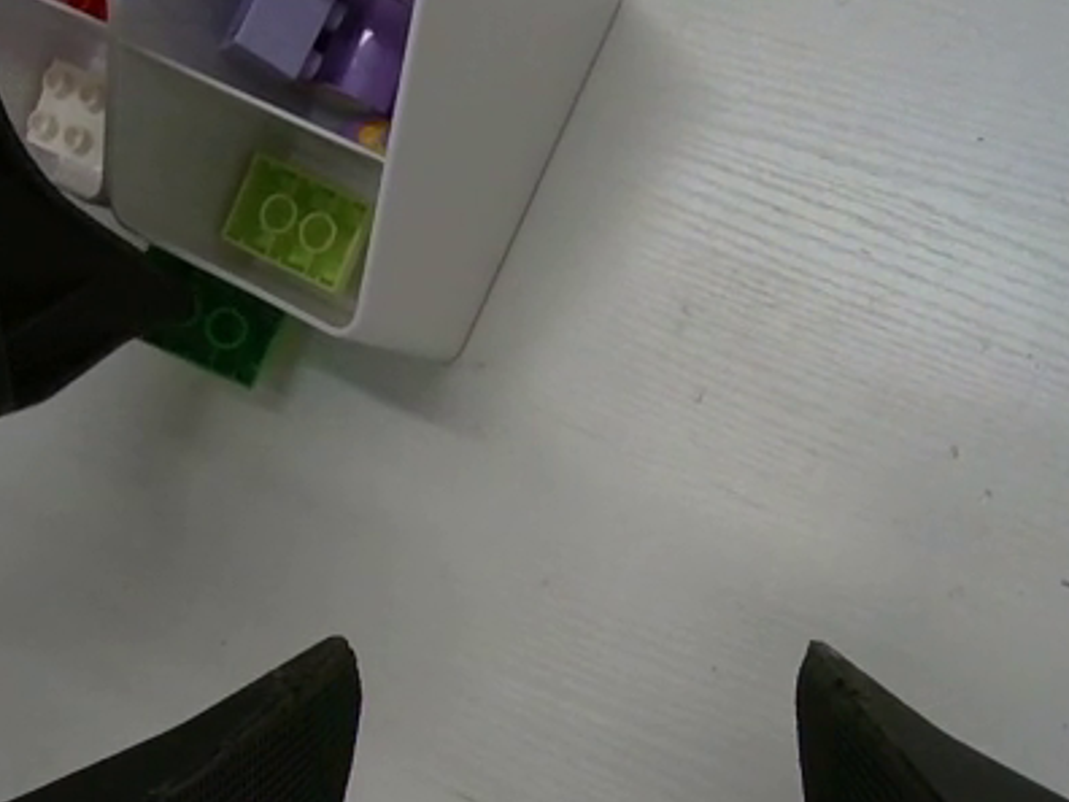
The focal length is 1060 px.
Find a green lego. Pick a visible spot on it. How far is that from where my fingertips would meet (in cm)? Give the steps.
Where the fingertips would meet: at (574, 665), depth ~ 14.9 cm
Green lego: at (290, 220), depth ~ 35.4 cm
Forward = object depth - fingertip depth = 35.4 - 14.9 = 20.5 cm
Right of the fingertips ~ -10.4 cm
Down from the fingertips ~ -12.7 cm
Total distance = sqrt(forward**2 + right**2 + down**2) = sqrt(20.5**2 + (-10.4)**2 + (-12.7)**2) = 26.3 cm
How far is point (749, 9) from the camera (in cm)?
33.8
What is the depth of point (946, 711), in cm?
32.7
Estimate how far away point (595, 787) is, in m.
0.357
